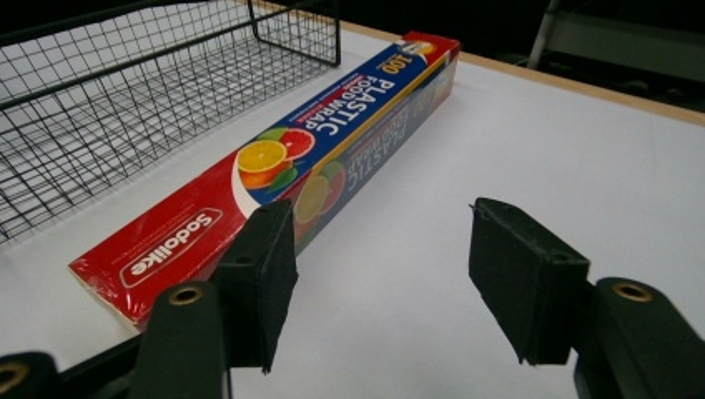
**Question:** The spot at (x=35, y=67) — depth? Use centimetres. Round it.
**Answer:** 42

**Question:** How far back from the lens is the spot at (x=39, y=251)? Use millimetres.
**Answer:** 229

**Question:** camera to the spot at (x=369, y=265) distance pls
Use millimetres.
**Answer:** 226

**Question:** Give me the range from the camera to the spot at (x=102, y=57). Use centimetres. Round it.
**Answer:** 44

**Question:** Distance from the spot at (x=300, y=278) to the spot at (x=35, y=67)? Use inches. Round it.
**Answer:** 17

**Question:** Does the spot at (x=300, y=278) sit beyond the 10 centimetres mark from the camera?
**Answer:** Yes.

